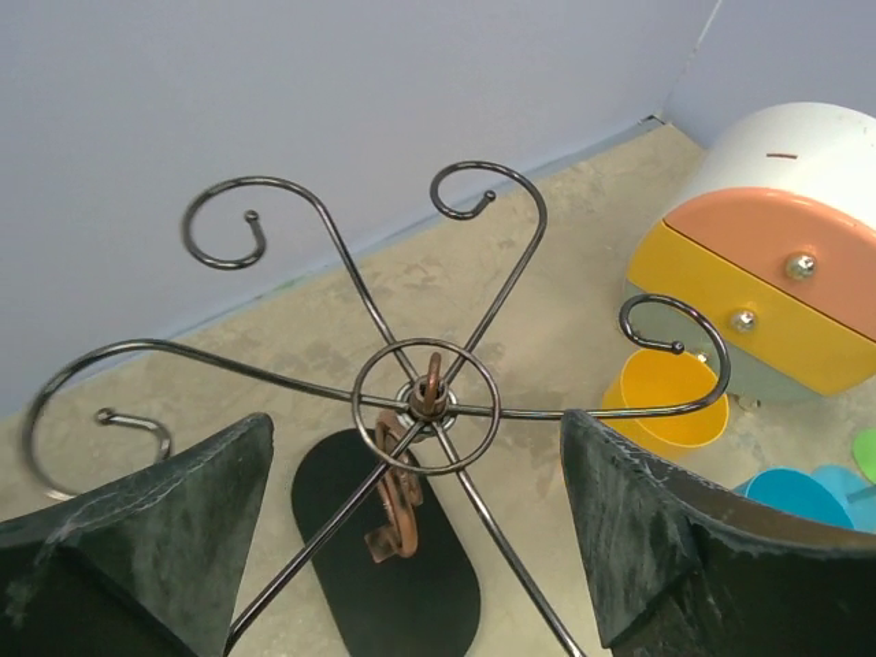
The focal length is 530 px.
If the blue cup seen at (786,489) gets towed away from the middle of the image, which side goes first, right or left?

right

Suppose the robot wants the yellow cup seen at (654,377) to leave its view as fast as possible. Should it rotate the camera right or left?

left

If a push sent the blue cup seen at (786,489) sliding toward the yellow cup seen at (654,377), which direction would it head from the camera's viewpoint, left or right?

left

If fog creeps into the image from the bottom edge, which of the yellow cup seen at (654,377) or the blue cup seen at (786,489) is swallowed first?

the blue cup

If the picture were mirrored top-to-bottom, would the blue cup seen at (786,489) then sit nearer the bottom edge than the yellow cup seen at (654,377)?

no

